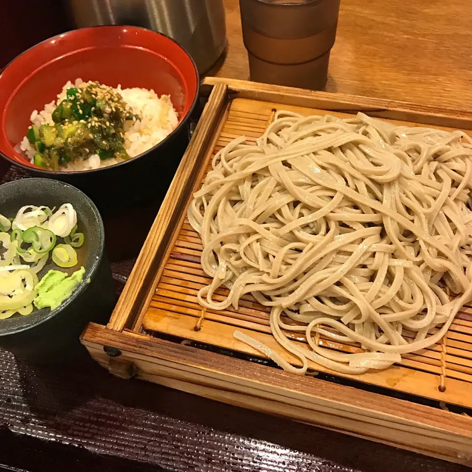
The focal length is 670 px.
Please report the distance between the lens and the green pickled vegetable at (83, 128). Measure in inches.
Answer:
Depth: 15.2 inches.
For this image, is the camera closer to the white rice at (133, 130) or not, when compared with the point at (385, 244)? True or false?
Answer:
false
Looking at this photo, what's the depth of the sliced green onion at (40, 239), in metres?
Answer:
Around 0.339 metres.
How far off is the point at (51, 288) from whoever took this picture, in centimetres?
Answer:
Somewhere near 32.2 centimetres.
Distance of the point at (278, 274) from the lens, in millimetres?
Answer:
It's 341 millimetres away.
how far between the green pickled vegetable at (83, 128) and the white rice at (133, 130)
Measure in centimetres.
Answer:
About 3.6 centimetres.
